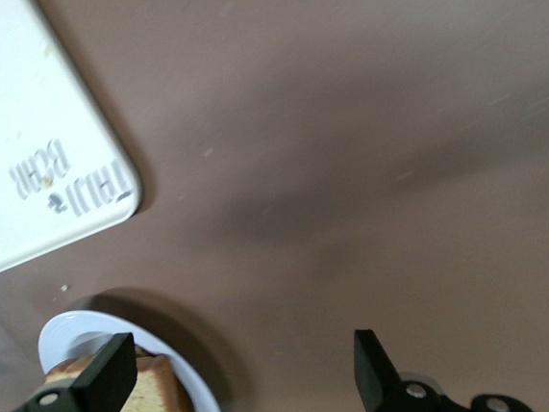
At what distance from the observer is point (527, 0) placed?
0.178 m

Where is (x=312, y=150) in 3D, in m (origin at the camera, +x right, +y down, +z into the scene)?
(0.025, -0.036, 0.244)

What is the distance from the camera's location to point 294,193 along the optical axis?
26.1cm

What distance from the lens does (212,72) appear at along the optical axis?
0.242 meters

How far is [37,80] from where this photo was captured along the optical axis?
285 millimetres

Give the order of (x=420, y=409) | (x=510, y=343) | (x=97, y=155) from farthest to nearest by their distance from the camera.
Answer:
1. (x=97, y=155)
2. (x=510, y=343)
3. (x=420, y=409)

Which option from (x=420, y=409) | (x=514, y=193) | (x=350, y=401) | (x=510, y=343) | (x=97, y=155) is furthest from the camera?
(x=350, y=401)

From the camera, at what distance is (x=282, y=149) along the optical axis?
0.250 metres

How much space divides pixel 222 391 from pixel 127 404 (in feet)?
0.302

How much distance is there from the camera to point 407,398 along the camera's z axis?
102mm

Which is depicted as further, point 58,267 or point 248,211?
point 58,267

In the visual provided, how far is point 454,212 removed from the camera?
232mm

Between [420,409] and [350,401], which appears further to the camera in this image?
[350,401]

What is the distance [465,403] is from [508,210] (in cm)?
16.7

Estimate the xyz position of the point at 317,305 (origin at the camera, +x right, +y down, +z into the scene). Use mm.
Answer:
(34, 79, 296)

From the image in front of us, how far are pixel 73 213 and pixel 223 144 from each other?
6.79 inches

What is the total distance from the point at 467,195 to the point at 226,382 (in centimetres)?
28.9

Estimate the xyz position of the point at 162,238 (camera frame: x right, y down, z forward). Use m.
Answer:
(-0.097, 0.027, 0.319)

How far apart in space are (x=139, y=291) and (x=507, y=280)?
0.305m

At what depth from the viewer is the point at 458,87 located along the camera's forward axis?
202 millimetres

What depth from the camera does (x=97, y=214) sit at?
0.327 m

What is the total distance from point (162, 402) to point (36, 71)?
298 millimetres

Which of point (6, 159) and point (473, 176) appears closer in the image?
point (473, 176)
